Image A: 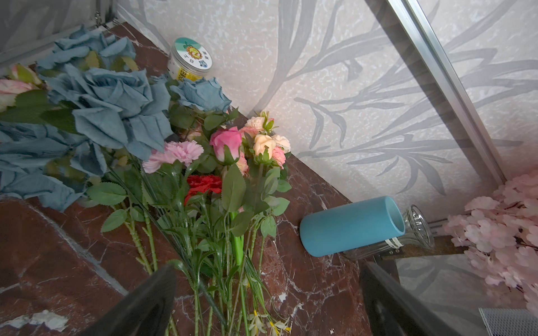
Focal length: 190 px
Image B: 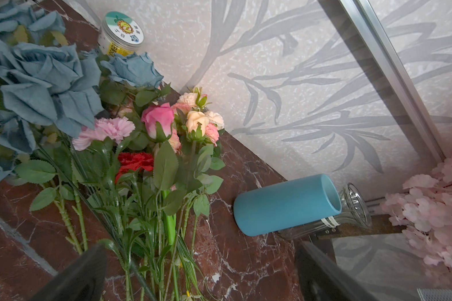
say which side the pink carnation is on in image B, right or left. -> left
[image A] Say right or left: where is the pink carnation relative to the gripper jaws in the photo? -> left
